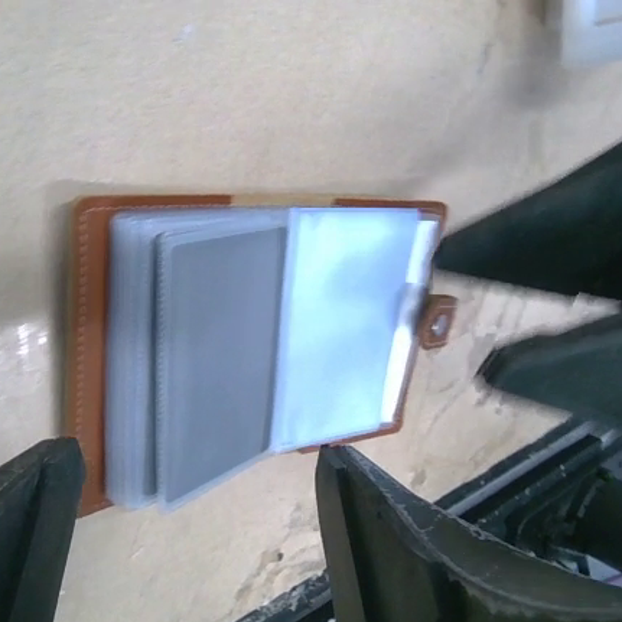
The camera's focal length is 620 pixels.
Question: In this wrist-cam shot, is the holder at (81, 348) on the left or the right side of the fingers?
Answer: left

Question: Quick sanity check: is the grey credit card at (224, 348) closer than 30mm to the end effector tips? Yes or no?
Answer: no

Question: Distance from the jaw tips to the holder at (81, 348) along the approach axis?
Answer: about 4cm

